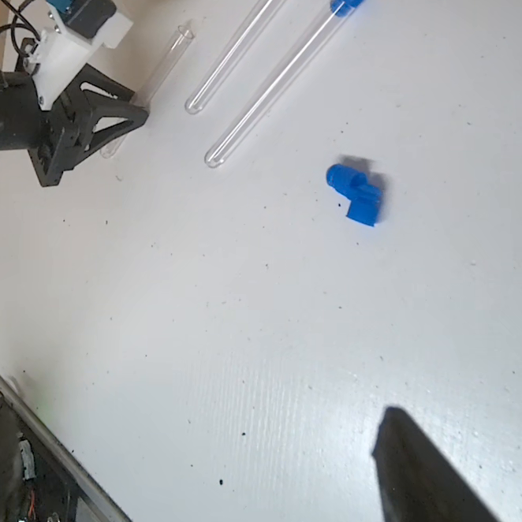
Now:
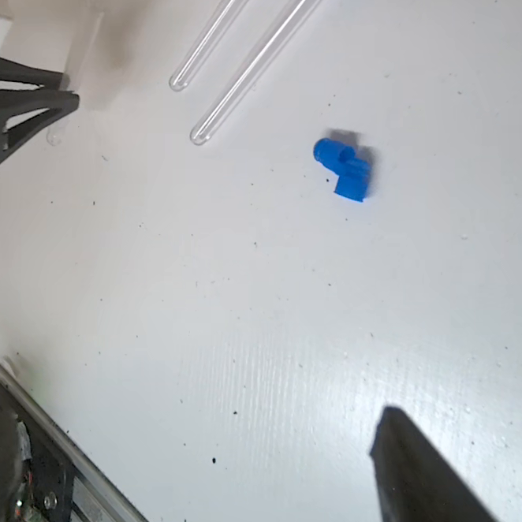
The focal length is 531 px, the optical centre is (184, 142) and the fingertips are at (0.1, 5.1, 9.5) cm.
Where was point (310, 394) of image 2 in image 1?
[319, 416]
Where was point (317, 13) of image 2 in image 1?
[331, 44]
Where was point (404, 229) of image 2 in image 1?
[413, 254]
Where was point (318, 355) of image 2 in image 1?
[328, 377]
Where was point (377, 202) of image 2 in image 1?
[387, 227]
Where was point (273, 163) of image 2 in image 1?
[286, 187]
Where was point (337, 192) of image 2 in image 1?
[349, 216]
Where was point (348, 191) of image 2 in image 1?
[360, 215]
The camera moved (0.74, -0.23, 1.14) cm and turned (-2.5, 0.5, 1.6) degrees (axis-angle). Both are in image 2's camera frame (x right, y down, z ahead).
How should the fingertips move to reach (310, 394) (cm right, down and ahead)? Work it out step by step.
Same point in image 1: (319, 416)
Lens distortion: small, but non-square pixels can throw off triangulation
Depth by eye ≈ 30.9 cm
Right of the camera ≈ 7.3 cm
Down from the camera ≈ 13.7 cm
Offset = (right, down, depth) − fingertips = (7.3, 13.7, 30.9) − (0.1, 5.1, 9.5) = (7.2, 8.6, 21.4) cm
If I closed now, would that point be between the fingertips? no
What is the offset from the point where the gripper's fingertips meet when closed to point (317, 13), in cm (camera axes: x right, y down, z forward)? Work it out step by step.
Same point in image 1: (331, 44)
Lens distortion: small
Without the rotation = (331, 44) rotated by (2.5, -0.5, -1.6) degrees = (324, 16)
Disparity in x = 324 − 317 = 7 px, too small to triangulate
Depth by eye ≈ 32.0 cm
Right of the camera ≈ 8.0 cm
Down from the camera ≈ -7.3 cm
Offset = (right, down, depth) − fingertips = (8.0, -7.3, 32.0) − (0.1, 5.1, 9.5) = (7.9, -12.4, 22.5) cm
If I closed now, would that point be between the fingertips? no
